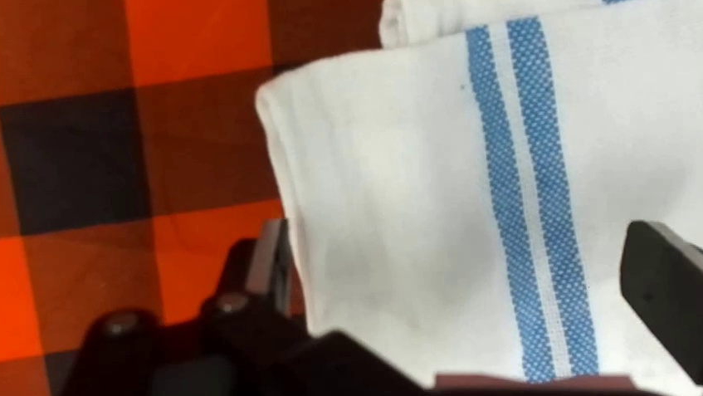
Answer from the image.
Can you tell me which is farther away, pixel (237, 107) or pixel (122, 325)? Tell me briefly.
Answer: pixel (237, 107)
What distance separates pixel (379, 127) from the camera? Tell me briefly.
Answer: Roughly 0.173 m from the viewpoint.
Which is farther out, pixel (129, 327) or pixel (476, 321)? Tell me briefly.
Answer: Probably pixel (476, 321).
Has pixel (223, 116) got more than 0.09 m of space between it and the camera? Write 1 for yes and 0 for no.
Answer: 1
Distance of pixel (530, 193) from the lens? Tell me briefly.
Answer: Around 0.181 m.
